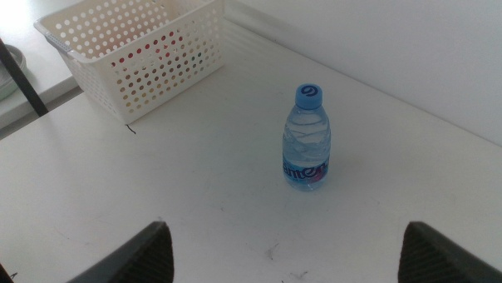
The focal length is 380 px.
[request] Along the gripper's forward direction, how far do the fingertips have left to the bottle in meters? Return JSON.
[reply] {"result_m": 0.330}
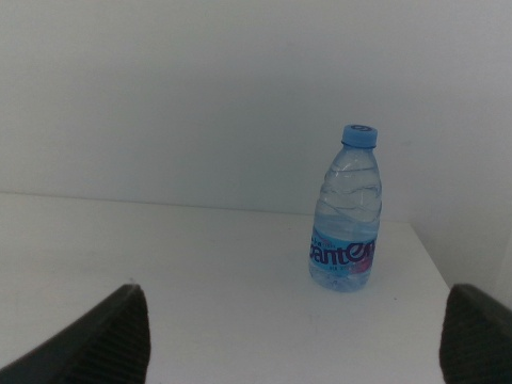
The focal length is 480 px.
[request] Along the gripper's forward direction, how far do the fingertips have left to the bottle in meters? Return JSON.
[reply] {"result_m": 0.310}
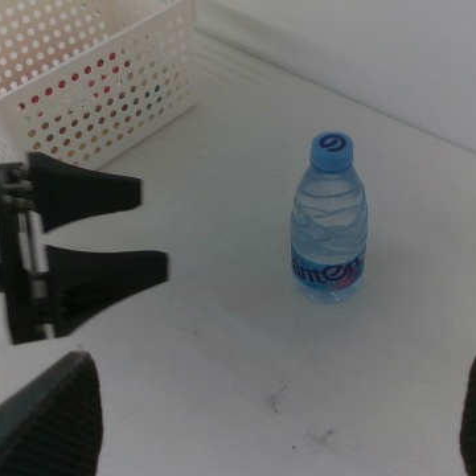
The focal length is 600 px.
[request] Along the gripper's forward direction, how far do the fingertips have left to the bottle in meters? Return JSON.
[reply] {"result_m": 0.329}
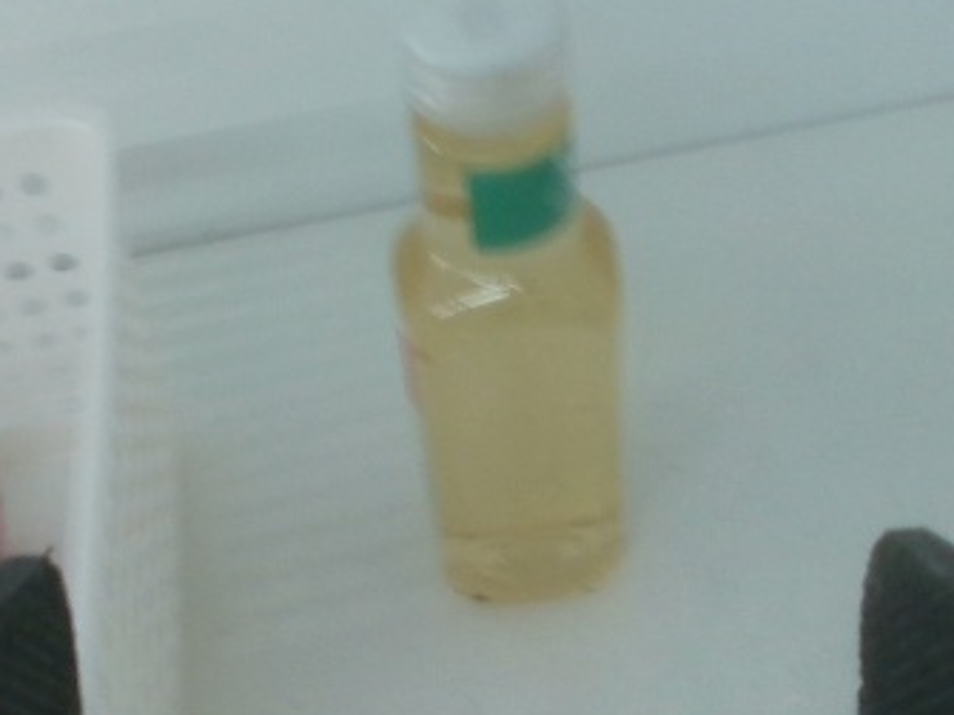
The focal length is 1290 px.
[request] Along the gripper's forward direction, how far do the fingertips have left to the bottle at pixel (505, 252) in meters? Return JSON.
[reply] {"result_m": 0.202}
